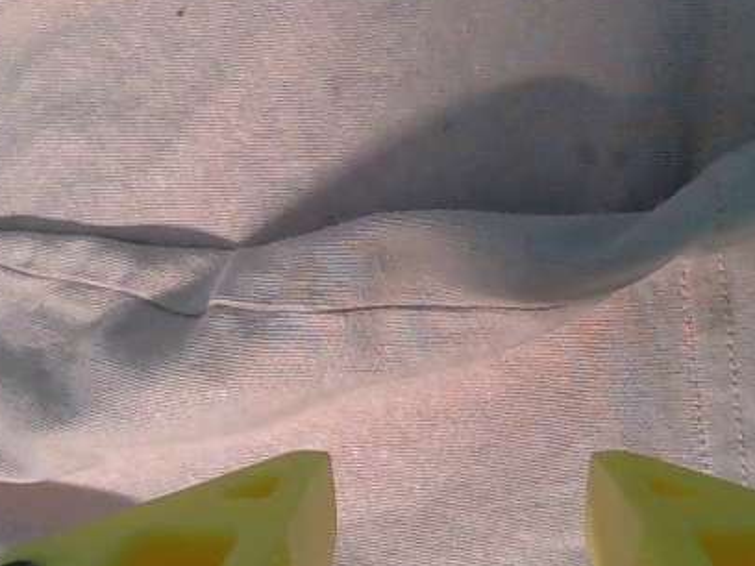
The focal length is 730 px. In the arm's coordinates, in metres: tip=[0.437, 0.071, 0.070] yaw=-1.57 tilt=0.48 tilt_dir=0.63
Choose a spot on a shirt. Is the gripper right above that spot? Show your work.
Shirt: pixel (372, 6)
Spot straight below the gripper: (540, 367)
Error right in the image ~ -0.035 m
Error up in the image ~ 0.074 m
Image right, in the arm's axes = (cos(yaw), sin(yaw)) = (cos(-1.57), sin(-1.57)) = (0.001, -1.000)
Image up, in the arm's axes = (-sin(yaw), cos(yaw)) = (1.000, 0.001)
Move = error right * image right + error up * image up = -0.035 * (0.001, -1.000) + 0.074 * (1.000, 0.001) = (0.074, 0.035) m
Goal = tip + move = (0.437, 0.071) + (0.074, 0.035) = (0.511, 0.106) m
Distance to move = sqrt(0.074**2 + 0.035**2) = 0.082 m
Lined up (within 0.02 m)? 0.082 >= 0.02, so no
